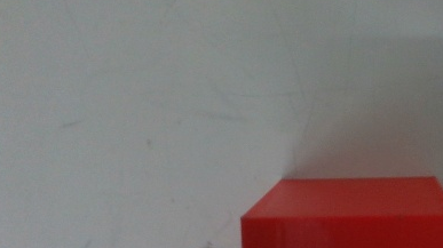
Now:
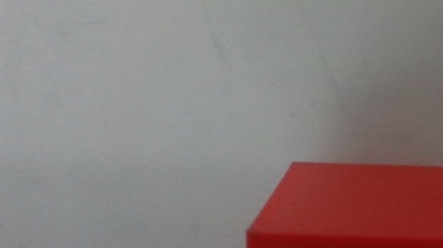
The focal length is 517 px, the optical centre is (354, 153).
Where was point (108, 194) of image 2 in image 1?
out of view
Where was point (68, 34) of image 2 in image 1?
out of view
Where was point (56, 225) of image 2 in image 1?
out of view
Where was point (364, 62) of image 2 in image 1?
out of view
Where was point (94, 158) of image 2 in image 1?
out of view
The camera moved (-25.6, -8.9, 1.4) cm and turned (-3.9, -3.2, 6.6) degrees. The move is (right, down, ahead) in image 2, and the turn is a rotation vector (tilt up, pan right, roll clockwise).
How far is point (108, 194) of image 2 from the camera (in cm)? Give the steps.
In image 1: out of view, so can't triangulate
Depth ≈ 15.7 cm
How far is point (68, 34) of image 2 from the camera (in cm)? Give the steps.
In image 1: out of view, so can't triangulate
Depth ≈ 14.6 cm
